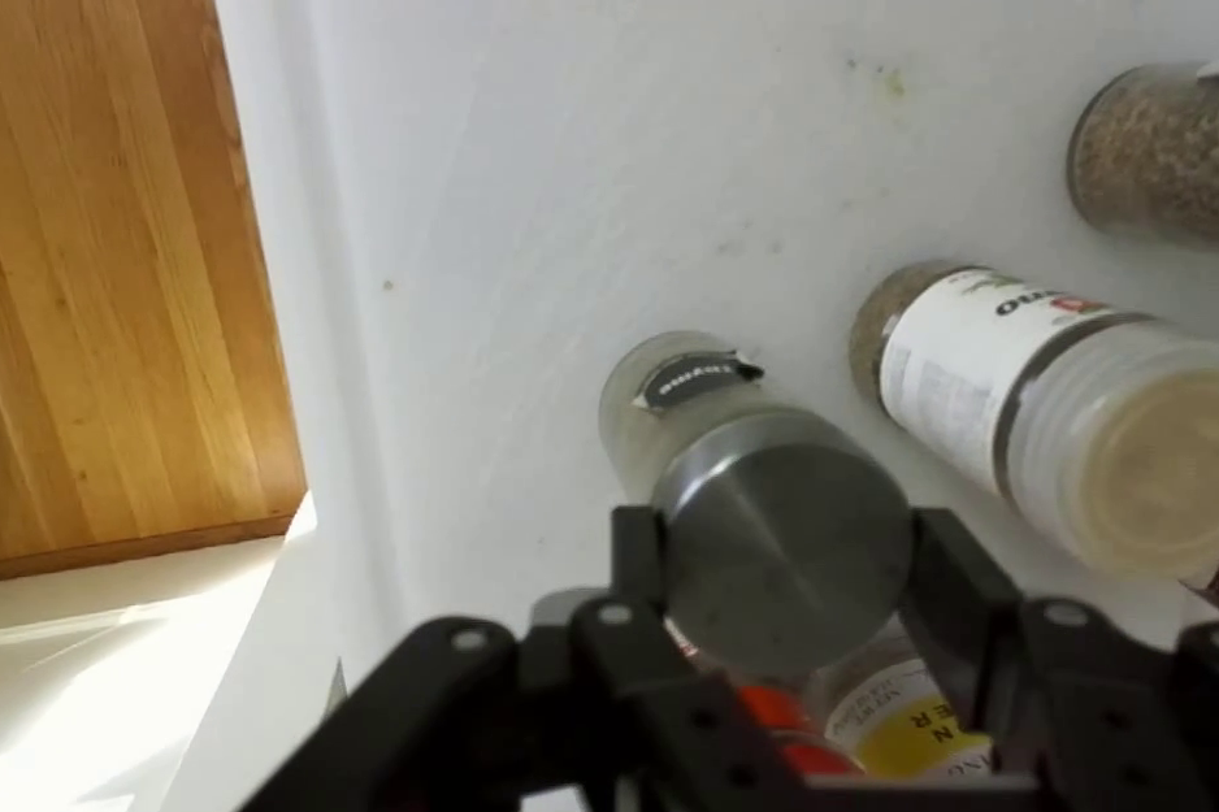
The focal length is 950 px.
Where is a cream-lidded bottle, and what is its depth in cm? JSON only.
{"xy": [1155, 448], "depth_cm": 16.3}
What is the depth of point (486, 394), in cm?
25.3
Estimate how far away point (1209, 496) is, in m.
0.17
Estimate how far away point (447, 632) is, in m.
0.12
